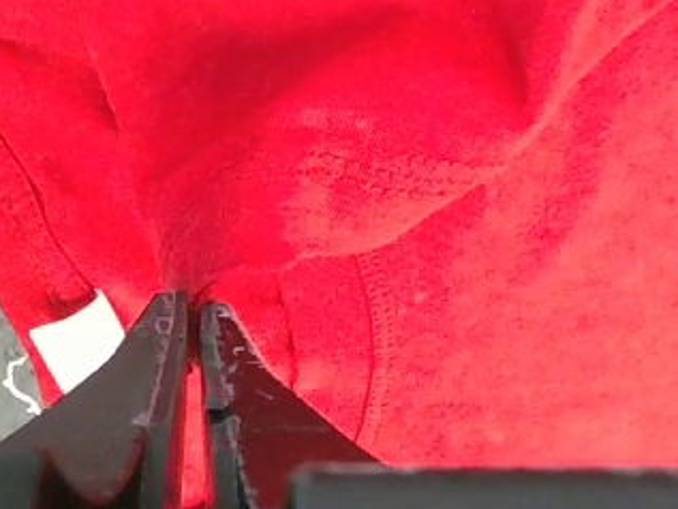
Question: I'd like to know how much farther point x=569, y=264 is than point x=332, y=125 from where the camera is.
Answer: Approximately 4.6 centimeters

Question: Give me the range from the camera to point x=187, y=146.
Answer: Approximately 17.8 centimeters

Question: Measure the straight-line distance from point x=424, y=48 to point x=48, y=178.
Answer: Approximately 8.9 centimeters

Question: Say how far point x=187, y=146 is from point x=448, y=118.
Answer: Approximately 5.5 centimeters

Question: Is the separation between point x=424, y=48 and the camera under 41 centimeters? (yes/no)
Answer: Yes

